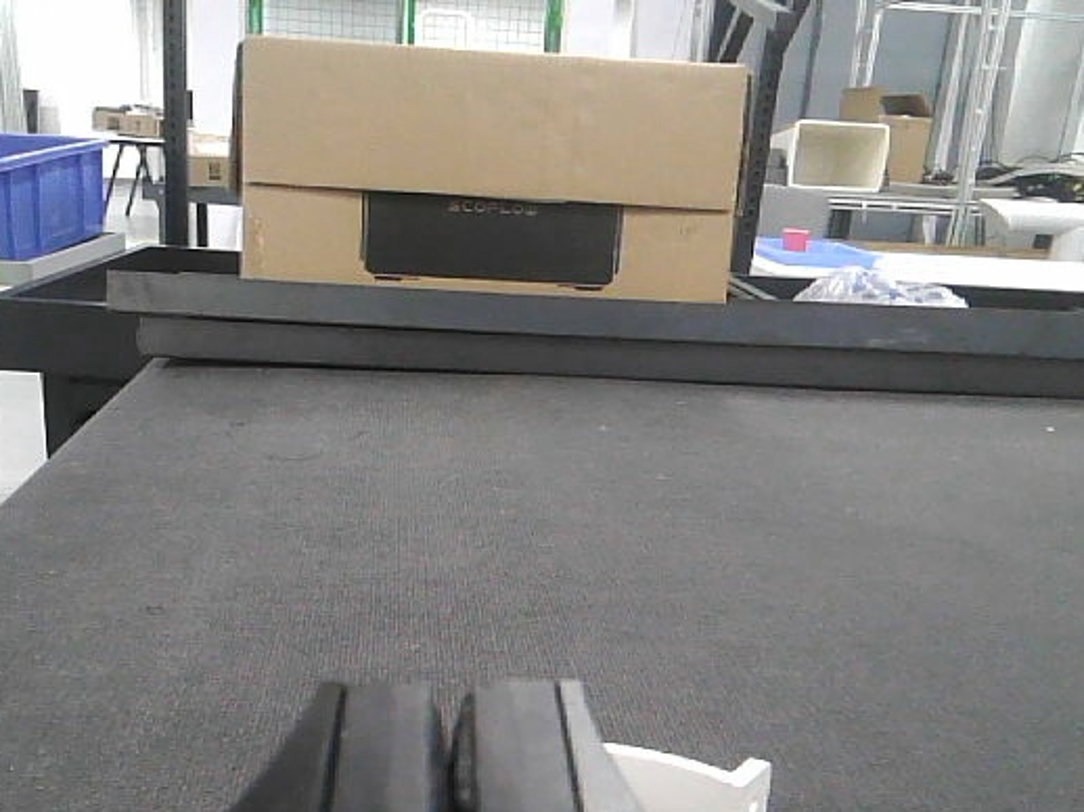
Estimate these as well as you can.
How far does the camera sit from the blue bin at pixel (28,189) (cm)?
Roughly 158.6 cm.
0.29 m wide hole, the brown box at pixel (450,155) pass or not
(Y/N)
Y.
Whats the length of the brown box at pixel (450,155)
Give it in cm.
Roughly 46.1 cm.
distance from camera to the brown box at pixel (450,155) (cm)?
Roughly 95.6 cm.
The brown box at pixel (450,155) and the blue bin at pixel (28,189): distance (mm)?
Roughly 907 mm.
